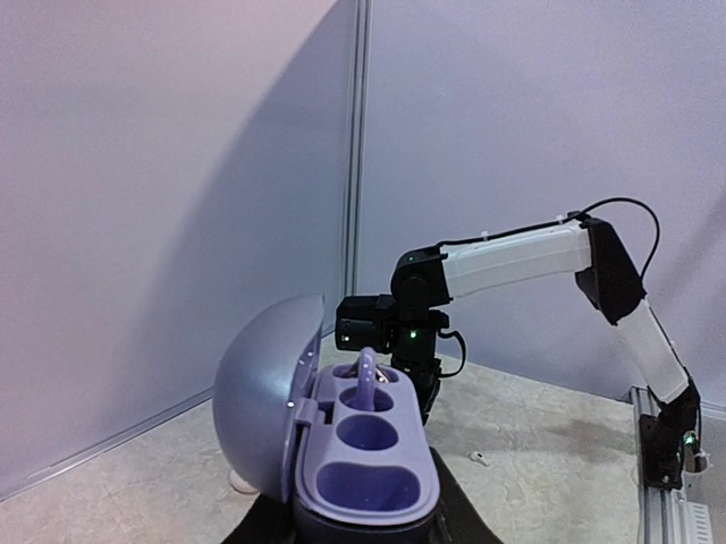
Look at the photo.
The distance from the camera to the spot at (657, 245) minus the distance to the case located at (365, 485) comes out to 53.4 cm.
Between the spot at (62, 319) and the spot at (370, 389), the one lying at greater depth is the spot at (62, 319).
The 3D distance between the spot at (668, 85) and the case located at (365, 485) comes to 83.8 cm.
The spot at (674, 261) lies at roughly 58.5 cm from the camera.
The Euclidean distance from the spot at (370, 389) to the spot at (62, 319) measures 52.4 cm.
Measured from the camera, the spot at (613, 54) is 56.3 cm away.
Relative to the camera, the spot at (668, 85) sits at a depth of 51.6 cm.
